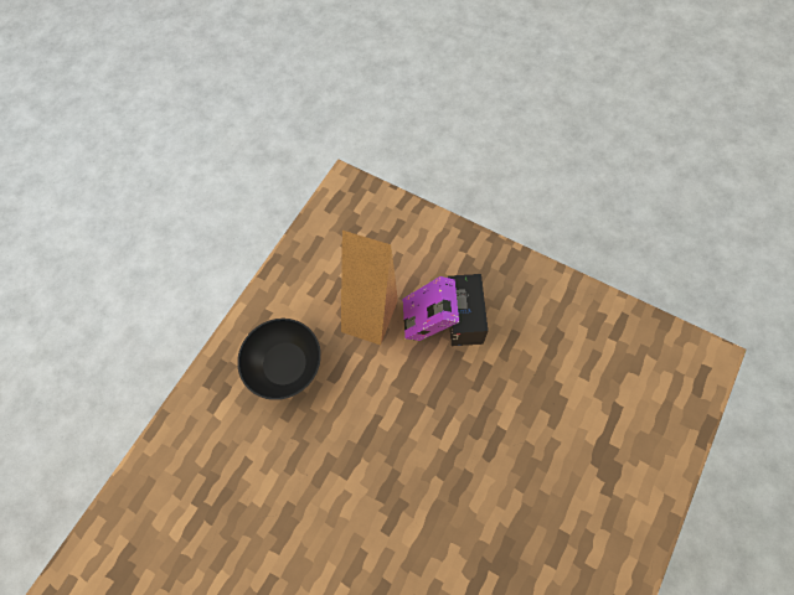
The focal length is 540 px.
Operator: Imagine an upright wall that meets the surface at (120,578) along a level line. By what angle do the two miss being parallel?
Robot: 90 deg
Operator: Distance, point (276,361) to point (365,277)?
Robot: 8 inches
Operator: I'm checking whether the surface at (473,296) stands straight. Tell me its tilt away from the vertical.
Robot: 90 deg
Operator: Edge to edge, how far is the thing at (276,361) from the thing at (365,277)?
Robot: 2 inches
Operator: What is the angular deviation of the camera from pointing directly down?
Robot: 22 deg
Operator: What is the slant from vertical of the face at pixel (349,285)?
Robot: 22 deg
